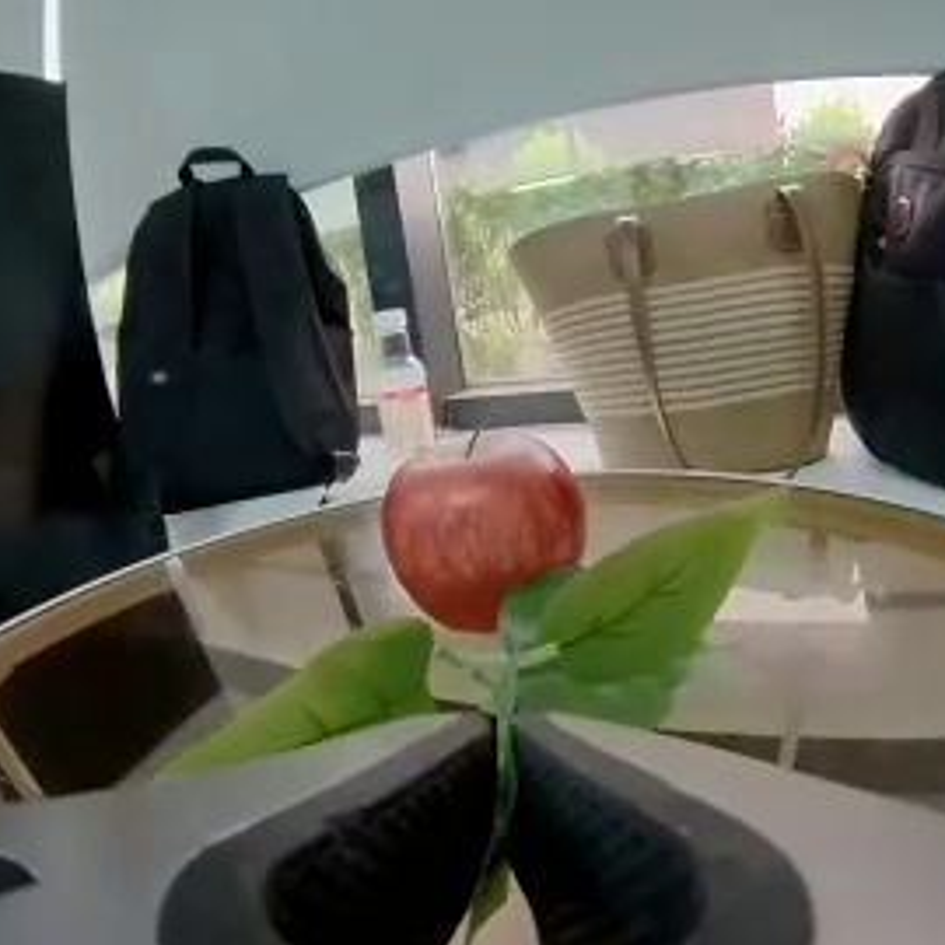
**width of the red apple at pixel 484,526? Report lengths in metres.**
0.077 m

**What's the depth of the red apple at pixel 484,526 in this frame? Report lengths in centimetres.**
18.6 cm

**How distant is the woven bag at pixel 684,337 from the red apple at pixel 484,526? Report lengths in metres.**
0.361 m

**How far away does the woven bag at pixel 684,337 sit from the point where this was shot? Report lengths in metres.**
0.474 m

